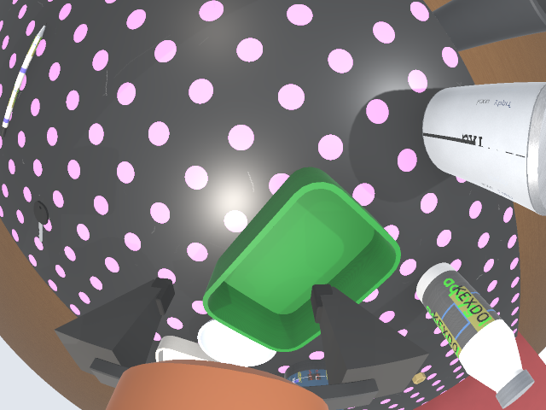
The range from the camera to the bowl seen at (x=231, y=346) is 23.7 centimetres.
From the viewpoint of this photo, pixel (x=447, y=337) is 15.3 centimetres away.
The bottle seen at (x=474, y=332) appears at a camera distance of 12.5 centimetres.
